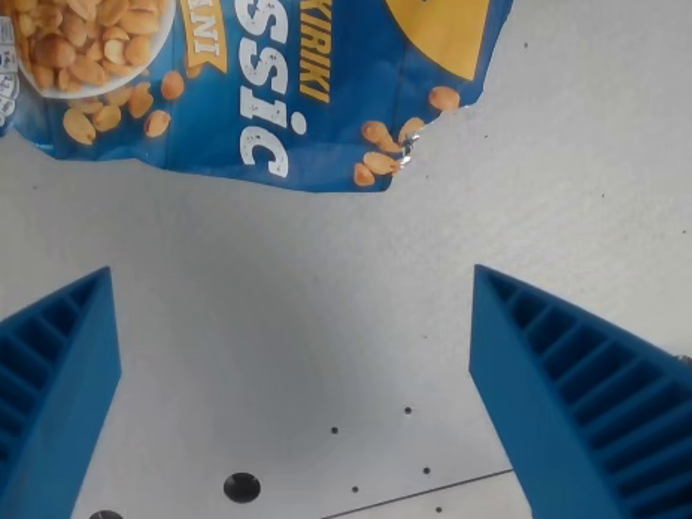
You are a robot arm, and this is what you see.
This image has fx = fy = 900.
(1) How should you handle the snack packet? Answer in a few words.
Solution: Grip it gently, without crushing it.
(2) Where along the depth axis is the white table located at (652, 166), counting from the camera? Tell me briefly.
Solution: The camera is separated from the white table located at (652, 166) by 382 millimeters.
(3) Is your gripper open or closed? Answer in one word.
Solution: Open
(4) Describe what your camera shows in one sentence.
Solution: A blue snack packet with peanuts pictured on it lies on a pale grey surface with small dark holes, beyond two blue ribbed gripper fingers.
